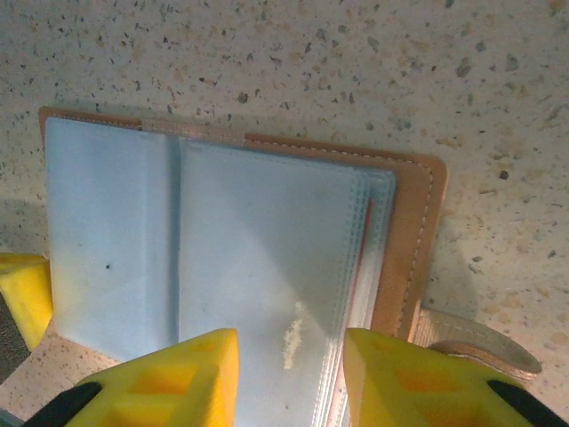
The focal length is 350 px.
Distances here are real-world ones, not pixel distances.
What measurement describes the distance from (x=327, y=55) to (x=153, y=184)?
7.0cm

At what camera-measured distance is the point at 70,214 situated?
0.140m

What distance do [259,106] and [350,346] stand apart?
0.244 feet

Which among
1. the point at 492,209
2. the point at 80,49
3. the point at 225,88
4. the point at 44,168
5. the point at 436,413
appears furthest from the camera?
the point at 44,168

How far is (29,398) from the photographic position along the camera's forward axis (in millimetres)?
209

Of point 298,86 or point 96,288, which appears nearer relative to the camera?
point 298,86

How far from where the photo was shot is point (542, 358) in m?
0.088

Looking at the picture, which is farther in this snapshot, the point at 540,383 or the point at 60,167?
the point at 60,167

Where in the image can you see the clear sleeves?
[267, 230]

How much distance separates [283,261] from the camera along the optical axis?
101mm

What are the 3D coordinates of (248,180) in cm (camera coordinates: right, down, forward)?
(-1.1, -1.1, 9.9)

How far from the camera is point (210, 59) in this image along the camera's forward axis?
0.371 ft

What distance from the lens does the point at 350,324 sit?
100mm

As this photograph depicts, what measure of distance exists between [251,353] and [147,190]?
0.065 metres

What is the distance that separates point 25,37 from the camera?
0.150 metres

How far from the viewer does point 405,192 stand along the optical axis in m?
0.093

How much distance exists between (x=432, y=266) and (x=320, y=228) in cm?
3.3

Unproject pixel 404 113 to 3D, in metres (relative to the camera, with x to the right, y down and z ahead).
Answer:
(0.031, -0.027, 0.091)
